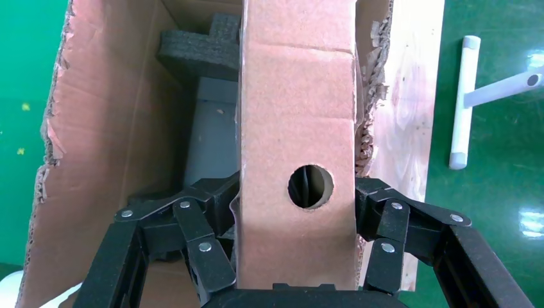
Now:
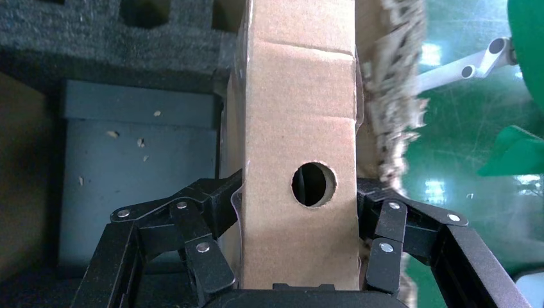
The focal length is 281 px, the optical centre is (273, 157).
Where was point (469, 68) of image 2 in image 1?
[536, 76]
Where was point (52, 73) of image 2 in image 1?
[194, 72]
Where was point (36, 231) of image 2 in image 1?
[172, 167]
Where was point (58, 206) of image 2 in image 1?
[185, 153]
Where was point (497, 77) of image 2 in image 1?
out of view
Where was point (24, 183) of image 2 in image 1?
[170, 137]
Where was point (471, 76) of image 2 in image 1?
[536, 84]
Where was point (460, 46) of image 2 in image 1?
out of view
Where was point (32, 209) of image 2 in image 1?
[172, 153]
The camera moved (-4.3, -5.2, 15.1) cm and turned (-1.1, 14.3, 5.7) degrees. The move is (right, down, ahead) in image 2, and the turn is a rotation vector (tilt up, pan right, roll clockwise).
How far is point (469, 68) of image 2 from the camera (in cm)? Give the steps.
Match in image 1: (536, 76)
Lens distortion: small
Corrected for the turn = (536, 76) rotated by (1.1, -14.3, -5.7) degrees = (421, 65)
Disparity in x = 421 - 469 = -48 px
Pixels from centre = 421 - 273 = 148 px
Depth = (focal length × move right - pixels from centre × move ahead) / disparity = (281 × (-4.3) - 148 × 15.1) / (-48) = (-1208.3 - 2234.8) / (-48) = -3443.1 / (-48) = 71.7 cm
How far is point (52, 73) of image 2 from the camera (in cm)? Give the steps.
Match in image 1: (194, 72)
Lens distortion: small
Corrected for the turn = (194, 72) rotated by (1.1, -14.3, -5.7) degrees = (100, 69)
Disparity in x = 100 - 52 = 48 px
Pixels from centre = 100 - 273 = -173 px
Depth = (focal length × move right - pixels from centre × move ahead) / disparity = (281 × (-4.3) - (-173) × 15.1) / 48 = (-1208.3 - (-2612.3)) / 48 = 1404 / 48 = 29.2 cm
